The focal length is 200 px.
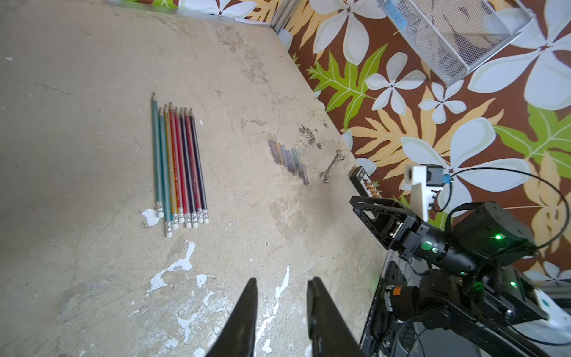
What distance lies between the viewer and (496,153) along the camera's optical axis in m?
0.485

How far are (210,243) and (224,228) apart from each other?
3.0cm

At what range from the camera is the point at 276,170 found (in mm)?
413

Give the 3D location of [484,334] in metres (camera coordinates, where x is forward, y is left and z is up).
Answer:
(0.325, -0.326, -0.241)

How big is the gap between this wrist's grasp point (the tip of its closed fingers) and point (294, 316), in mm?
274

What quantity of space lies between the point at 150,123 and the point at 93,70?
0.094 metres

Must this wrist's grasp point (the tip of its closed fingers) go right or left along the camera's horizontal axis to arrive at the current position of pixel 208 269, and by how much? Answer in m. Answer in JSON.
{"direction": "left", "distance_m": 0.102}

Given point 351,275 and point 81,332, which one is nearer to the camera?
point 81,332

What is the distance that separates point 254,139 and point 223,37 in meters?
0.258

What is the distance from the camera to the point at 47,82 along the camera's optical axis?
0.241 metres

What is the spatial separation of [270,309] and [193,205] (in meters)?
0.185

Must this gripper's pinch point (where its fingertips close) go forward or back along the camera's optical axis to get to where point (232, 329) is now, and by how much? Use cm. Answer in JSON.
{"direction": "back", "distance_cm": 3.0}

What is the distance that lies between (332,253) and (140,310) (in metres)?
0.328

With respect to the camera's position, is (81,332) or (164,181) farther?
(164,181)

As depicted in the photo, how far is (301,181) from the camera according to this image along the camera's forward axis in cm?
44.4

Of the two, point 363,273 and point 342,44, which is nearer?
point 363,273

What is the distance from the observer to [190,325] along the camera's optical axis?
23.7 cm

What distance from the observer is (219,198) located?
12.43 inches

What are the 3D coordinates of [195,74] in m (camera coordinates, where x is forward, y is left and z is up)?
(0.381, 0.169, 0.182)

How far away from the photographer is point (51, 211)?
20.4 centimetres

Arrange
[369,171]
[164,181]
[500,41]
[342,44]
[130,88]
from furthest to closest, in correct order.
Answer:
[369,171], [342,44], [500,41], [130,88], [164,181]

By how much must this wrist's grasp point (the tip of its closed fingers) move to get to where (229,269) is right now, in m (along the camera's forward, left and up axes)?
(0.190, 0.078, -0.074)

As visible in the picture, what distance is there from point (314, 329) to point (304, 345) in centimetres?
30.0

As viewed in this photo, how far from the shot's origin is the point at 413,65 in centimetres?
52.0

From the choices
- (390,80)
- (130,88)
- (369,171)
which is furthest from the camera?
(369,171)

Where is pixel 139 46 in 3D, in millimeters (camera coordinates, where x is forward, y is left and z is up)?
(334, 241, 203)

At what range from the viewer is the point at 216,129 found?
0.362 metres
